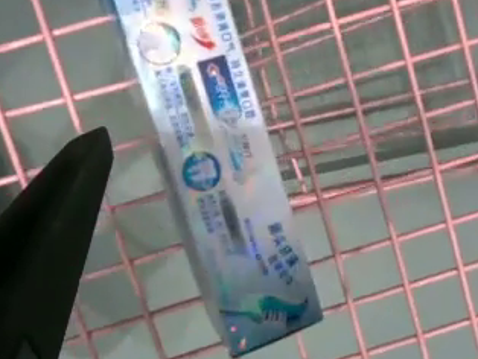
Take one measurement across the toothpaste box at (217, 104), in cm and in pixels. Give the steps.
Actual size ≈ 3.2 cm
Opposite edges: (154, 124), (255, 93)
Size in pixels = √((255 − 154)² + (124 − 93)²) = 106 px
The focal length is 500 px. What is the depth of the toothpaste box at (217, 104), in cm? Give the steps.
Distance from the camera = focal length × actual size ÷ size in pixels = 500 × 3.2 ÷ 106 = 15.1 cm
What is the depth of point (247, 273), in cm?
15.6
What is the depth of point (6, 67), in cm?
77.9
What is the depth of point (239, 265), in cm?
15.6
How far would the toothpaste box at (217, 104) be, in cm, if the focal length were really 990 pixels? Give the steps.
Distance from the camera = focal length × actual size ÷ size in pixels = 990 × 3.2 ÷ 106 = 29.9 cm
